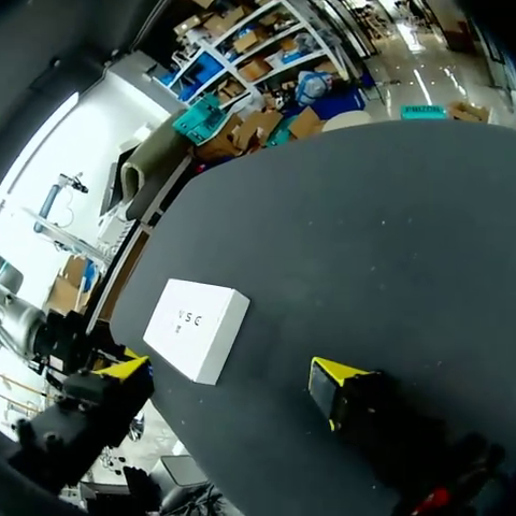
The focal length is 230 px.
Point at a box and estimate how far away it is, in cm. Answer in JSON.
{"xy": [195, 328], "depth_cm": 34.2}
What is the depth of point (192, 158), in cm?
212.7
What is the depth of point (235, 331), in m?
0.33
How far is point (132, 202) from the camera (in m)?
1.83
